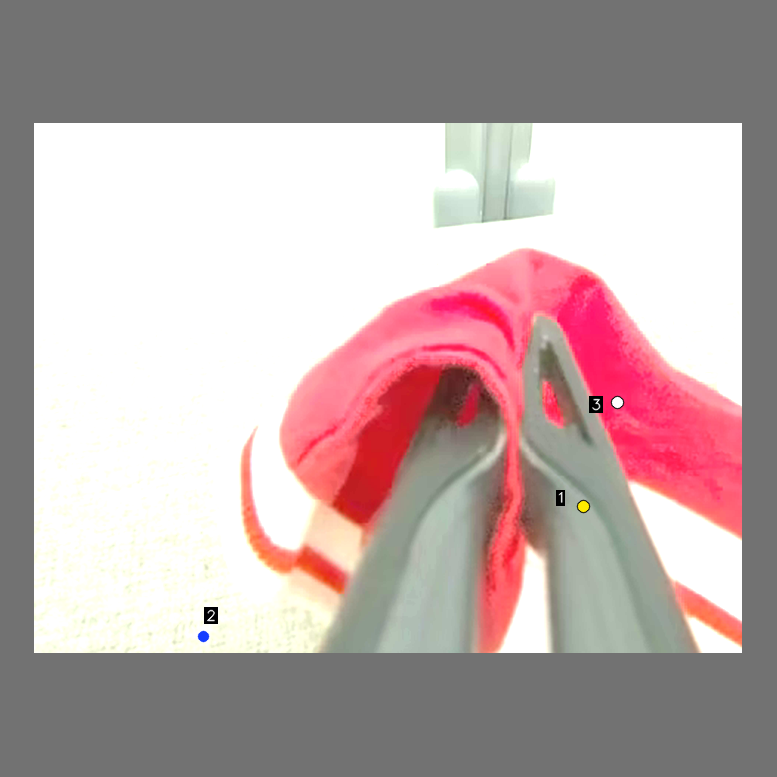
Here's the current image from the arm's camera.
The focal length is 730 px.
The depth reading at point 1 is 0.072m.
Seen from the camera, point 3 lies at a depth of 0.116m.
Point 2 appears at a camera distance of 0.170m.
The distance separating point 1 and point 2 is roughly 0.122m.
